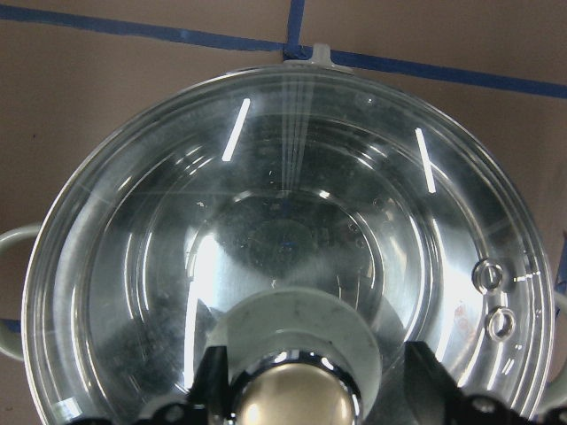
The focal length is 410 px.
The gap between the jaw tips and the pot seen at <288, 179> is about eleven centimetres.
